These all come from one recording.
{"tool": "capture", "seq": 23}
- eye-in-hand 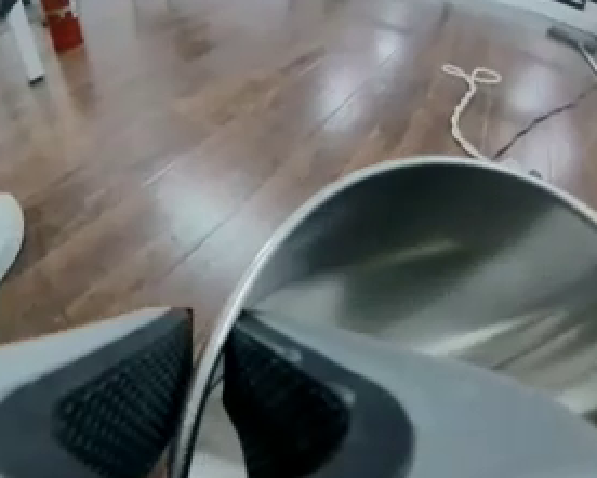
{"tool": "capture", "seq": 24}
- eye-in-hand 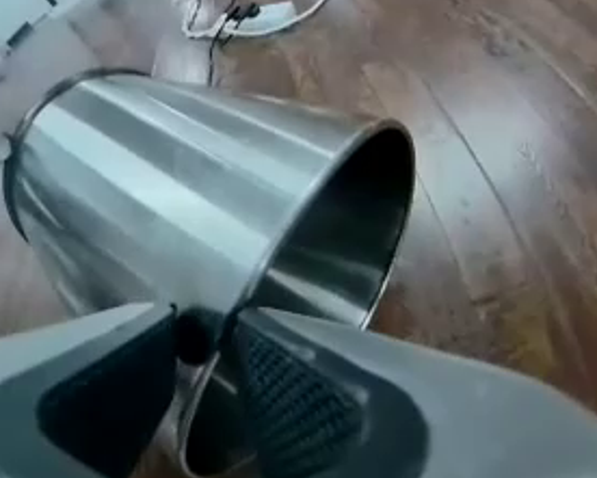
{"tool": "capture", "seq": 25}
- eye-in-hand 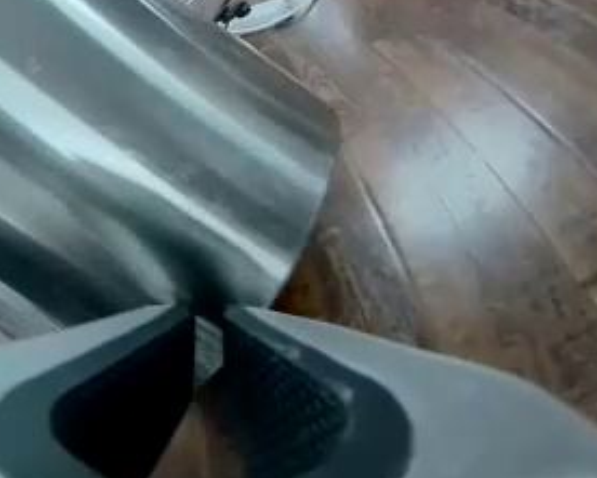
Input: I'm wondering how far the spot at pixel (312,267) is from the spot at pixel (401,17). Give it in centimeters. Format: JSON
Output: {"result_cm": 37.5}
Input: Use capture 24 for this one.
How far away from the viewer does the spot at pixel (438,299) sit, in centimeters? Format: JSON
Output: {"result_cm": 31.2}
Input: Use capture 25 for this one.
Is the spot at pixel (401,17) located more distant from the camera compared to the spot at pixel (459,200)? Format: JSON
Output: {"result": true}
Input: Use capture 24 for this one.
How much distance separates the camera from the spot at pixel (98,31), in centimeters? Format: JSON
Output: {"result_cm": 108.8}
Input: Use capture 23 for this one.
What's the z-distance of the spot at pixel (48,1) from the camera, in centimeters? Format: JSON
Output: {"result_cm": 70.6}
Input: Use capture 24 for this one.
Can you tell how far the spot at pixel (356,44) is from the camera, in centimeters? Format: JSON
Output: {"result_cm": 48.5}
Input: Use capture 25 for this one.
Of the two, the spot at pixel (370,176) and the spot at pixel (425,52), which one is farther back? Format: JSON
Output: {"result": "spot at pixel (425,52)"}
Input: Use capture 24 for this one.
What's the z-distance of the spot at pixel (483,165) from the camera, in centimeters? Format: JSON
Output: {"result_cm": 34.6}
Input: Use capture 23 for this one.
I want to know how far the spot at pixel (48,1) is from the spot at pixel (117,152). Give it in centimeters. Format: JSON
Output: {"result_cm": 82.2}
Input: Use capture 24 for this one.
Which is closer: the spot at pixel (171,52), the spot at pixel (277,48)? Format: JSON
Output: {"result": "spot at pixel (277,48)"}
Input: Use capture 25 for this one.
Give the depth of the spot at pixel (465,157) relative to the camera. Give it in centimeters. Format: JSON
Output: {"result_cm": 27.7}
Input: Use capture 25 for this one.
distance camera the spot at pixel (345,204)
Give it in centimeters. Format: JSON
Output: {"result_cm": 29.9}
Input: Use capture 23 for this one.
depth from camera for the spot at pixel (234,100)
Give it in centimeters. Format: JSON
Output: {"result_cm": 72.4}
